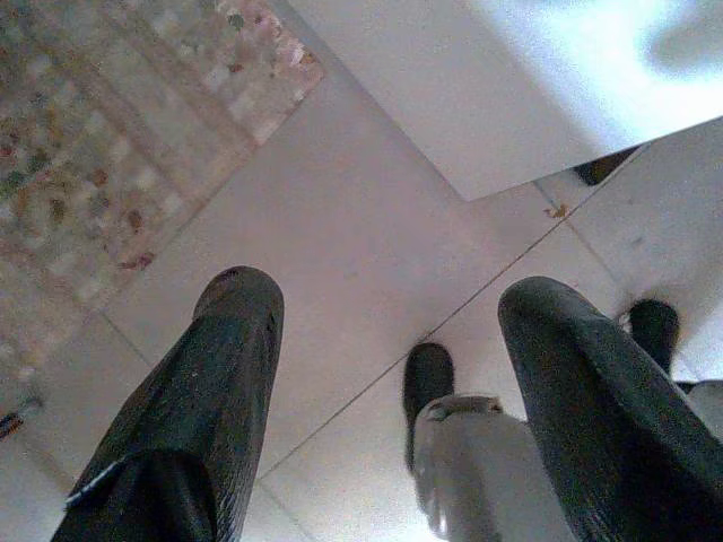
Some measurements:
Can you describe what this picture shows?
Two dark gripper fingers reach out over a pale tiled floor, with a patterned area at the upper left, a white flat-sided object at the upper right, and a person's dark shoes and light-coloured clothing at the lower right.
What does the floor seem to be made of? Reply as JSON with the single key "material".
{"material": "tile"}
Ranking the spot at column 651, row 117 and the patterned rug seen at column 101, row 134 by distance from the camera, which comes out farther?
patterned rug seen at column 101, row 134
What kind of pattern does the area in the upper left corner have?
Stripes with small squares and speckles
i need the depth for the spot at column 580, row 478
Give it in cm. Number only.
6.9
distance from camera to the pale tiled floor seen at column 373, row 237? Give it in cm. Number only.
63.5
